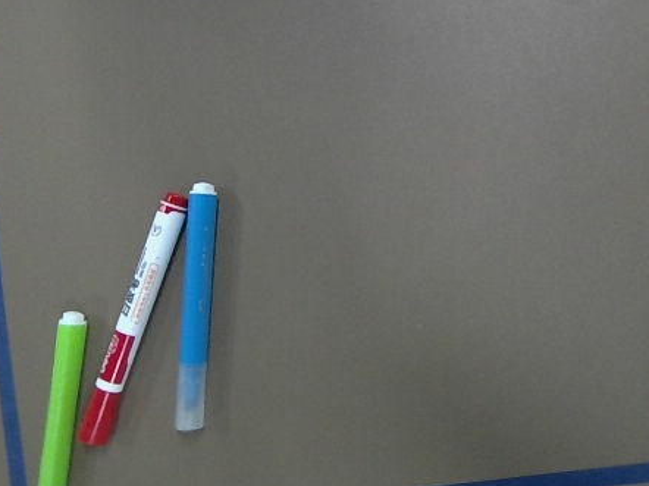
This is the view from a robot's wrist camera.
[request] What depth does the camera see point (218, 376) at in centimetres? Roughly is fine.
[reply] Looks like 39 cm.
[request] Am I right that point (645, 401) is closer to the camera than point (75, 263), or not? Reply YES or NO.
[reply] YES
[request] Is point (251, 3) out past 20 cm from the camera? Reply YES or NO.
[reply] YES
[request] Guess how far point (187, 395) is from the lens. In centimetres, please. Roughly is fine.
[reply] Approximately 38 cm.
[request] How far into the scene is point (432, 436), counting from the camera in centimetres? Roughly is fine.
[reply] 36 cm or so.
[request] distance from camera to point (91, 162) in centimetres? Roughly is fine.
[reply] Roughly 40 cm.
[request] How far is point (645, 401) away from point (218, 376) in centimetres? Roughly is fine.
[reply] 23 cm or so.
